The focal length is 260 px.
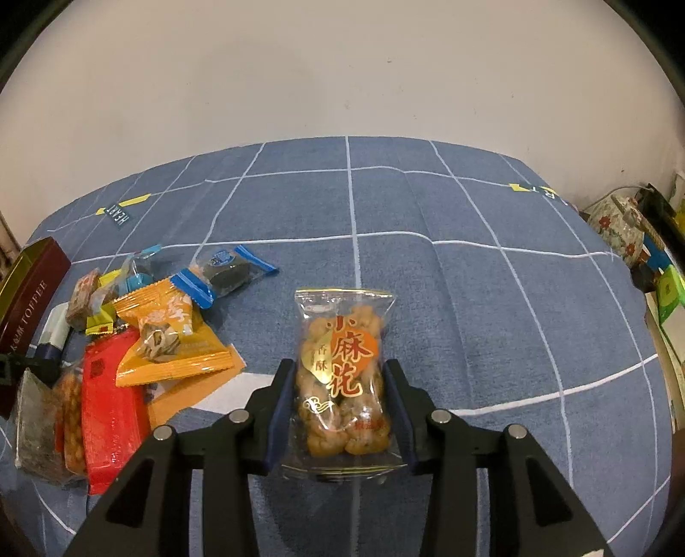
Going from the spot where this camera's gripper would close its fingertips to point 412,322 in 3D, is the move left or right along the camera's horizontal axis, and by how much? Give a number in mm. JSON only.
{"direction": "right", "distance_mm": 41}

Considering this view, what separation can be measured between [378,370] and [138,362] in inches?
4.89

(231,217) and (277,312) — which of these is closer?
(277,312)

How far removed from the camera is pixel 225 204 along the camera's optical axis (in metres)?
0.238

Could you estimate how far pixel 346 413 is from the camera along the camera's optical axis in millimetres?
98

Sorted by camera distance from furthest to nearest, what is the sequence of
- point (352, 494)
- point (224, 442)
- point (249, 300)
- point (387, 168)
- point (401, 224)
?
1. point (387, 168)
2. point (401, 224)
3. point (249, 300)
4. point (352, 494)
5. point (224, 442)

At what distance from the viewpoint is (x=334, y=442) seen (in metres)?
0.094

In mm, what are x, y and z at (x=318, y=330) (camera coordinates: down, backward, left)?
(16, -122, 9)

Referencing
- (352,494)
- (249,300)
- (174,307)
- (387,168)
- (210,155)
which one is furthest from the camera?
(210,155)

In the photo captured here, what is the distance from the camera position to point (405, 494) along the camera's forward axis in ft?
0.289

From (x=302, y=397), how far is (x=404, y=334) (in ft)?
0.220

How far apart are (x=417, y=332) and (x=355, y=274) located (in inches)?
2.17

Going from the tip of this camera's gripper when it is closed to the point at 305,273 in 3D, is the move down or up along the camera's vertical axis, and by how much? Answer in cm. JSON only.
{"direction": "up", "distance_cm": 5.1}

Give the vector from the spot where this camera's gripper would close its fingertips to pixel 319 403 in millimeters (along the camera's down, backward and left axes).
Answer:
(7, 29, 9)

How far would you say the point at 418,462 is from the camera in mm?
62

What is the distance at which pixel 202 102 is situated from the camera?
11.34 inches

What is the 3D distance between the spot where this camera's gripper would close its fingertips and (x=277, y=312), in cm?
5.2

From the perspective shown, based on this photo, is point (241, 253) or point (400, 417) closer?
point (400, 417)

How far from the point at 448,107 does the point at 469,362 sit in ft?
1.212

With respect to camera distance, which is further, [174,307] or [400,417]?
[174,307]

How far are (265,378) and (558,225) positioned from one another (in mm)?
324

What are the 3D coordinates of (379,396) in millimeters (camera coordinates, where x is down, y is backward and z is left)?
(41, -102, -17)

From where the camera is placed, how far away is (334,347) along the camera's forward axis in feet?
0.374

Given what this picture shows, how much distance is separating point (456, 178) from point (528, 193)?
10.7 cm

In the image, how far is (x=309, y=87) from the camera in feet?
0.944

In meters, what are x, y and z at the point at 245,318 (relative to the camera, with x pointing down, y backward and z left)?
(0.014, -0.152, 0.055)

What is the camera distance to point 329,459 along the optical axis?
9.5cm
